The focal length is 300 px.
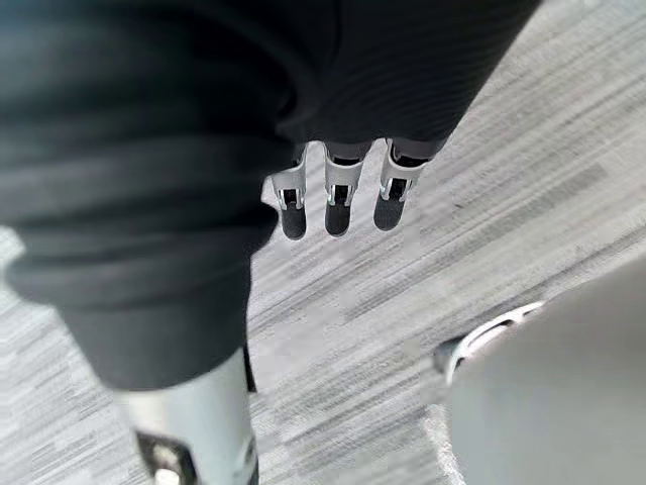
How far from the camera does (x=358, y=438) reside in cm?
52.9

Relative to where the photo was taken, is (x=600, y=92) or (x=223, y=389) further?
(x=600, y=92)

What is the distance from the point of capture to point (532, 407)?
145 millimetres

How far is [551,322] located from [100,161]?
0.200m

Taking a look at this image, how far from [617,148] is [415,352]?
0.453 m

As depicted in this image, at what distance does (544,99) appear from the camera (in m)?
0.507

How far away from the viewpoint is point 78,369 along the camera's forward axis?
2.250 ft

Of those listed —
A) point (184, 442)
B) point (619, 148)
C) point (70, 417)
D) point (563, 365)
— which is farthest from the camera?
point (70, 417)

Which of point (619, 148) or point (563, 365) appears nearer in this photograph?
point (563, 365)

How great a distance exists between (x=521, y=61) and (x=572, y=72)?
8.3 cm

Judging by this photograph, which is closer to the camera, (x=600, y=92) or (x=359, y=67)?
(x=359, y=67)

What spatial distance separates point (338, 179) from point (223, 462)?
134 millimetres

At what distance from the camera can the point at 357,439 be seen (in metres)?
0.529

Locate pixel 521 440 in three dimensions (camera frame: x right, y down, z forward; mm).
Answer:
(100, 90, 147)

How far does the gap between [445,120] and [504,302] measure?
493 millimetres

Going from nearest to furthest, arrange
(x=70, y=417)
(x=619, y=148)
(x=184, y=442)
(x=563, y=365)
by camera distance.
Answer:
(x=184, y=442), (x=563, y=365), (x=619, y=148), (x=70, y=417)

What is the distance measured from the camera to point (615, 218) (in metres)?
0.458

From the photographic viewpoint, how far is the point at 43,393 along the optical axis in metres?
0.702

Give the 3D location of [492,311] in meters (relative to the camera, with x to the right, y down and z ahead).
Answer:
(0.290, 0.093, 0.498)

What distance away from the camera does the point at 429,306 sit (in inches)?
20.55

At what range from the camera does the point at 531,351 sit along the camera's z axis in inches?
6.21

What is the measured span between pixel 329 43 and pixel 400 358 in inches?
21.22

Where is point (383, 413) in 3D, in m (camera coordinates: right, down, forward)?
(0.117, 0.274, 0.524)
